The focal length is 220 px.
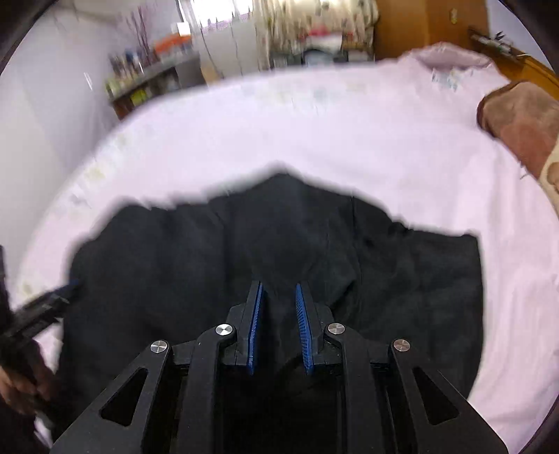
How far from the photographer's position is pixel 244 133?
15.57 inches

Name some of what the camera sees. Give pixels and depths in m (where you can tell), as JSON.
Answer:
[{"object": "pillow", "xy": [524, 122]}, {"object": "jacket", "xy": [174, 262], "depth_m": 0.153}]

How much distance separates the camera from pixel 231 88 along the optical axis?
26.44 inches

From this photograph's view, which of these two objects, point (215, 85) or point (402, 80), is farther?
point (215, 85)

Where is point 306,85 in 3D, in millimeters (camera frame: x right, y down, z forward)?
(90, -463, 549)

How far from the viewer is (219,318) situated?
128 millimetres

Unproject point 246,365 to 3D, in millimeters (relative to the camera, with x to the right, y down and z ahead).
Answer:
(-10, 43, 61)

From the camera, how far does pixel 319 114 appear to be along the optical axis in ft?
1.307

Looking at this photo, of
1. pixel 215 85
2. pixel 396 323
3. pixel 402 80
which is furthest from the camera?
pixel 215 85

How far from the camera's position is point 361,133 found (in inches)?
13.03

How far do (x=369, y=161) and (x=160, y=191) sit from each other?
1.125 feet

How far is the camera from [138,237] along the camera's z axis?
0.171 meters

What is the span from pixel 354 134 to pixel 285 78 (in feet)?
1.716

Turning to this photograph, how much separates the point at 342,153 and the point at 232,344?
0.998 feet

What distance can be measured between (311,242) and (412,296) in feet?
0.261

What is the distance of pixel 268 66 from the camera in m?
1.189

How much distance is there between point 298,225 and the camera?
0.523 ft

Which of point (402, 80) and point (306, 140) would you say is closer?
point (306, 140)
